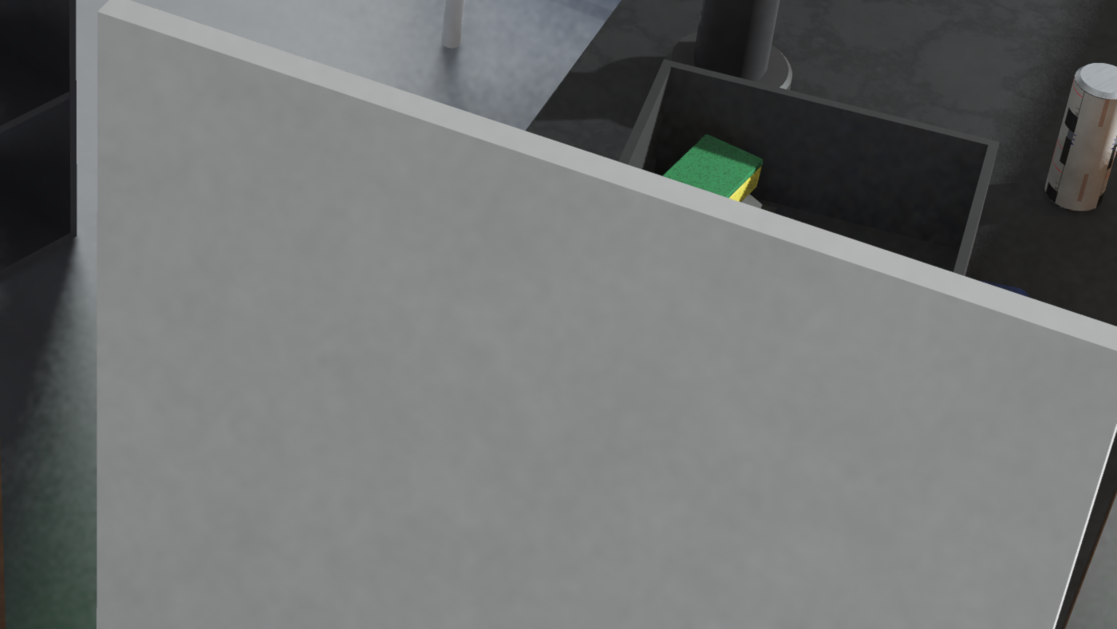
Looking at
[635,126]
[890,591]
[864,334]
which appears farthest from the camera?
[635,126]

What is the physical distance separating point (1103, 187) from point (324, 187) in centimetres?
110.8

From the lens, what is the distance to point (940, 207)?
2527mm

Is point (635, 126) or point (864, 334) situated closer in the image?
point (864, 334)

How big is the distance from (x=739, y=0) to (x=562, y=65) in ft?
4.93

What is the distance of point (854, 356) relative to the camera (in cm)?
161.4

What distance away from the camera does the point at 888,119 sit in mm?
2486

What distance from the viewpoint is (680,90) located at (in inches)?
99.41

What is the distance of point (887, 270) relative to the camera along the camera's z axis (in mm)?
1574

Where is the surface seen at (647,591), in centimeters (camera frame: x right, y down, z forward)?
(5.5, 17.2, 178.6)

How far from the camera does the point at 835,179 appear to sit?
8.327 feet

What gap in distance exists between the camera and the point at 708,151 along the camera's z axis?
2.50m

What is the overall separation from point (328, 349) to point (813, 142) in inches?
33.55

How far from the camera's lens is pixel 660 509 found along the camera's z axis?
1741 mm

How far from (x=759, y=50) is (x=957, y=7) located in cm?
30.8

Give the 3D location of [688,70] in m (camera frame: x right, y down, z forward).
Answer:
(0.114, -0.213, 2.511)

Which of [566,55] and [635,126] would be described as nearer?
[635,126]
